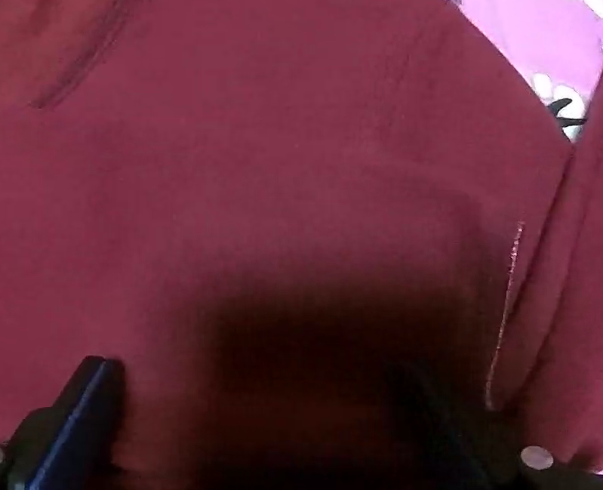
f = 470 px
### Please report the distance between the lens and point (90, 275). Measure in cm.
around 12.4 cm

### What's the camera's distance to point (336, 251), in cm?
around 12.1 cm

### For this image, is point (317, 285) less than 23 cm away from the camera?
yes

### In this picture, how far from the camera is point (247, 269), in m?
around 0.120 m

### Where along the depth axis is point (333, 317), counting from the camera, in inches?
around 4.6 in

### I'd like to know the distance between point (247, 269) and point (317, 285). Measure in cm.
around 1.9 cm

